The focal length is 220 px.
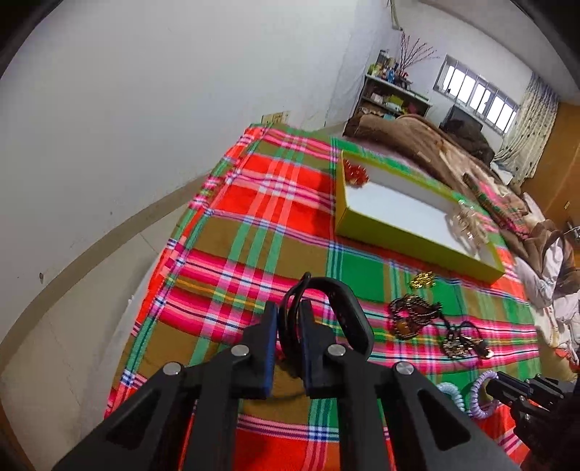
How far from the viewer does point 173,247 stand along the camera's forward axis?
0.170 m

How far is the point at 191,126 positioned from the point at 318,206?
75.1 centimetres

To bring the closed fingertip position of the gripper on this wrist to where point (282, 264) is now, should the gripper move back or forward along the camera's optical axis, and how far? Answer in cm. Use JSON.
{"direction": "forward", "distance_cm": 5.3}

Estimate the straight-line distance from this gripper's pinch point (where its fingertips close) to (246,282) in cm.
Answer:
4.7

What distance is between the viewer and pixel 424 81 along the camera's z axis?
1.576m

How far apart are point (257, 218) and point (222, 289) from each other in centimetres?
8.0

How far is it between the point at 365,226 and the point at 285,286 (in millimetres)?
96

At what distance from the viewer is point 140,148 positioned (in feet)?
1.892

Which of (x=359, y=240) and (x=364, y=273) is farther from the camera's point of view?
(x=359, y=240)

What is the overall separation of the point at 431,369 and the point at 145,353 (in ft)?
0.730

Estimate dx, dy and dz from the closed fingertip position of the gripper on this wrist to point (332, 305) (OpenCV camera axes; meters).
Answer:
(0.030, 0.001, 0.006)

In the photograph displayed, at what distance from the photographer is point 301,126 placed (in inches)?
53.72

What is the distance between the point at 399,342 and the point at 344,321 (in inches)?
2.85

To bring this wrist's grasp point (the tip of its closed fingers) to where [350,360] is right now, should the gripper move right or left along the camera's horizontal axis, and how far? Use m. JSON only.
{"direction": "right", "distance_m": 0.023}

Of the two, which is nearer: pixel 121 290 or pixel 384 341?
pixel 384 341

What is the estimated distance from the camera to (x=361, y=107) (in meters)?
1.930

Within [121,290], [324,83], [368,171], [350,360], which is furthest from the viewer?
[324,83]

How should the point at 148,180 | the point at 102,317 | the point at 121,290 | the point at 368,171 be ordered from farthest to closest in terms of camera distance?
the point at 148,180 > the point at 121,290 > the point at 102,317 > the point at 368,171

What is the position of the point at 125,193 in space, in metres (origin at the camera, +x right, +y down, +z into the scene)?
(-0.573, -0.201, 0.626)

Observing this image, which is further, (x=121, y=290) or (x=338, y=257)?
(x=121, y=290)

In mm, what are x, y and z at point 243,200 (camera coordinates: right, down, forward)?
(-44, -50, 222)

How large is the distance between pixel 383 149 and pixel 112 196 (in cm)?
84.6

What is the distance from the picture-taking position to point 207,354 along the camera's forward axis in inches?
4.94

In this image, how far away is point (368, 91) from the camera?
178.0 centimetres

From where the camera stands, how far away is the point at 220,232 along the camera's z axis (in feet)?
0.623

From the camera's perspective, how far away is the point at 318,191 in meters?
0.260

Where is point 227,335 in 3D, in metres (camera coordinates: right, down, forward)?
(-0.039, 0.057, 0.137)
